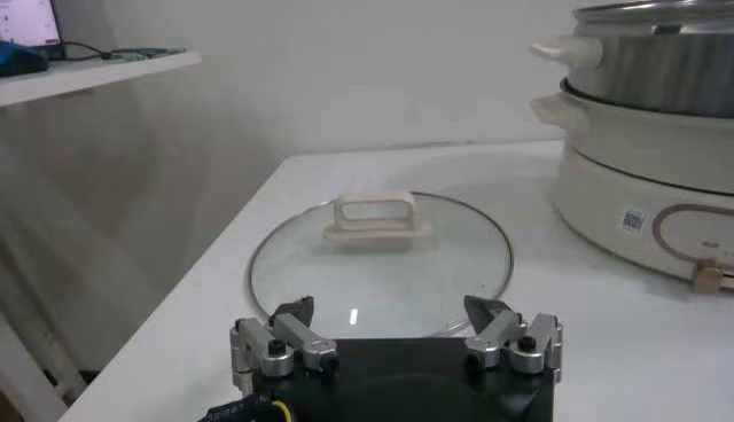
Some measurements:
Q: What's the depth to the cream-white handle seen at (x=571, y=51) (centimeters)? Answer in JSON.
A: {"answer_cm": 34.1}
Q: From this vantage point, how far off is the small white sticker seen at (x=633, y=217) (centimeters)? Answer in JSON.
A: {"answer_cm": 33.5}
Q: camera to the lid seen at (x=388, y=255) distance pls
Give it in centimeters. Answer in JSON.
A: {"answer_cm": 40.9}
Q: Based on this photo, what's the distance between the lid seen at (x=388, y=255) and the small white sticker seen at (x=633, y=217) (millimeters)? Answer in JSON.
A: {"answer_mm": 233}
